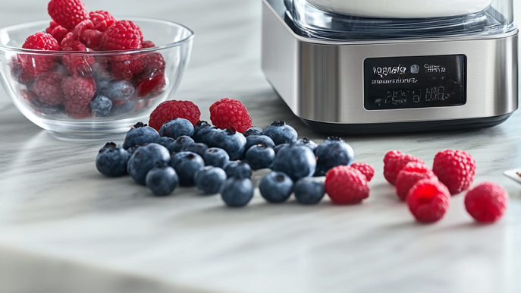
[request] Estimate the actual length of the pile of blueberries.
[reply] 13.1cm
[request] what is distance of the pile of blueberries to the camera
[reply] 92.9cm
